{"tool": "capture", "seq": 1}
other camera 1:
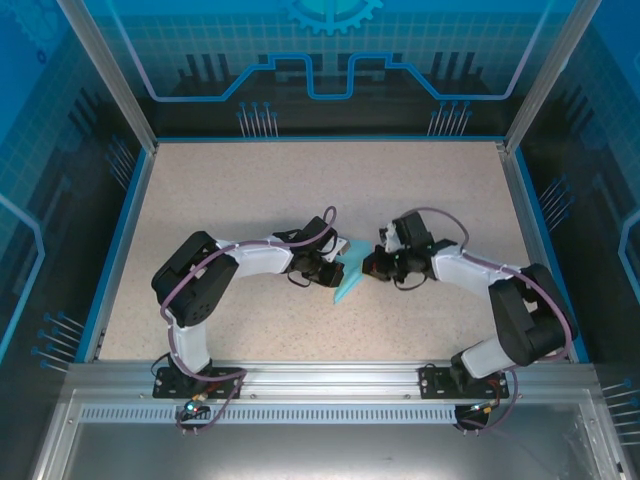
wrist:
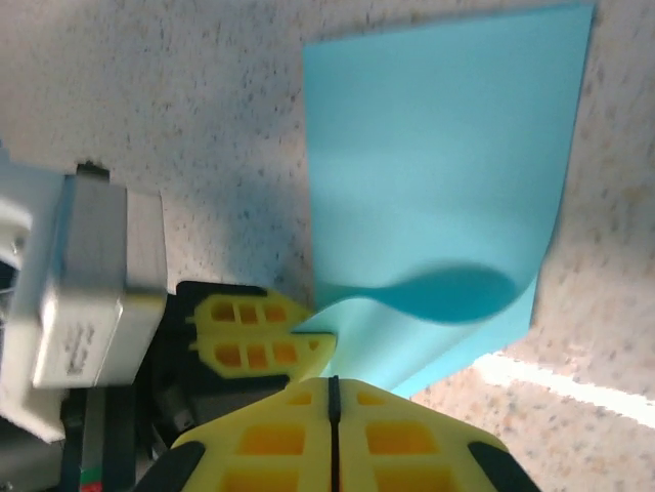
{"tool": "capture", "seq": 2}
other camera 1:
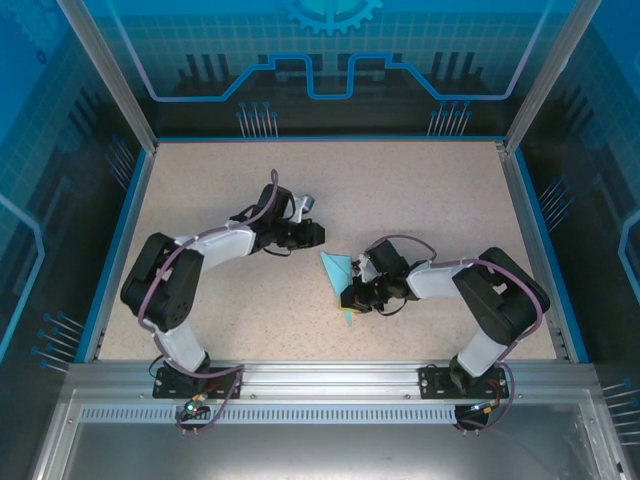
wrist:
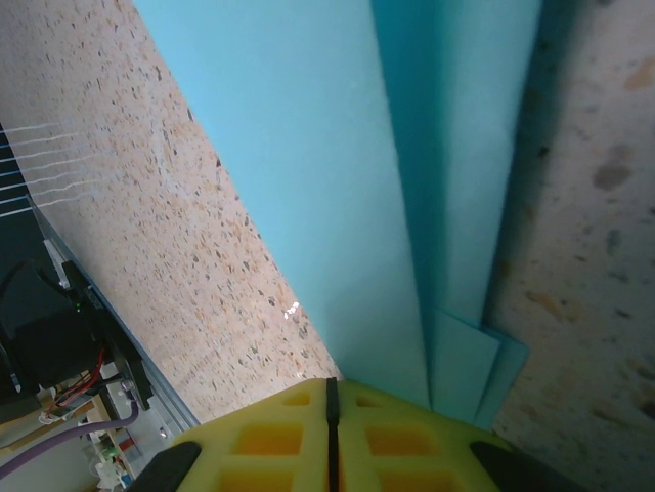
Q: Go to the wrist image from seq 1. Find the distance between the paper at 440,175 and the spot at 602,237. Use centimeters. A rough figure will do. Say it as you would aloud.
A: five centimetres
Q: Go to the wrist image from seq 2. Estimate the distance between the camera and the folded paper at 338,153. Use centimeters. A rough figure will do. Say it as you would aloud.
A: six centimetres
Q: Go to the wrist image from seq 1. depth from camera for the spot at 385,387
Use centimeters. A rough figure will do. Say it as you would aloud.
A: seventeen centimetres
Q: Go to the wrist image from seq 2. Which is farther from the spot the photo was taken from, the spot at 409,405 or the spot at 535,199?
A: the spot at 409,405
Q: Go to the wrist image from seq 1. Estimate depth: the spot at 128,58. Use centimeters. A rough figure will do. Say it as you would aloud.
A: twenty-six centimetres
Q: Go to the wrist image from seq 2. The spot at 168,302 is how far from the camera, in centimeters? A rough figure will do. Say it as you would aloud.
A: nineteen centimetres
